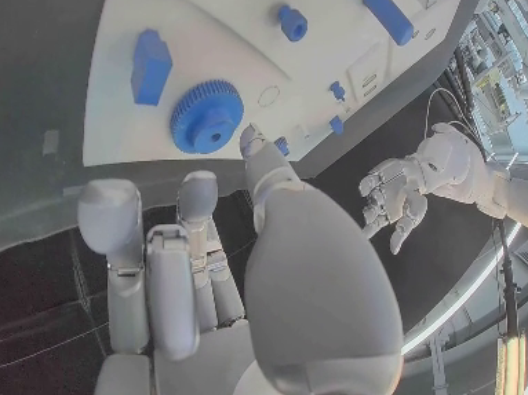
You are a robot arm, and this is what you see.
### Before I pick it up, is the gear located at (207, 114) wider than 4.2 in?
no

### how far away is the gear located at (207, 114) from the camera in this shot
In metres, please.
About 0.120 m from the camera.

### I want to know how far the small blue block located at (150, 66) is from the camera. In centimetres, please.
That's 6.1 cm.

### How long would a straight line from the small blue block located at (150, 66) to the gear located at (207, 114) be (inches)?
approx 2.4 in

